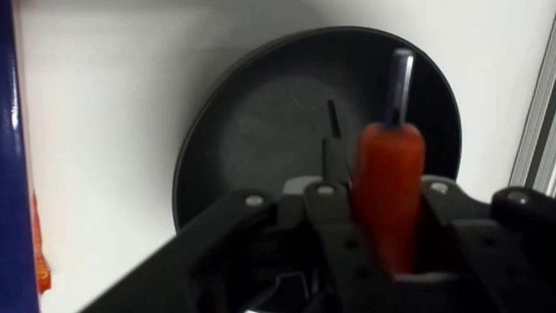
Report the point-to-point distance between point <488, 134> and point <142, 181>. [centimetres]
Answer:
Somewhere around 25.6 cm.
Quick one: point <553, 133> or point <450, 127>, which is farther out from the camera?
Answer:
Point <553, 133>.
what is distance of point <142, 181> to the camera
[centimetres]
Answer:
I'd say 26.7 cm.
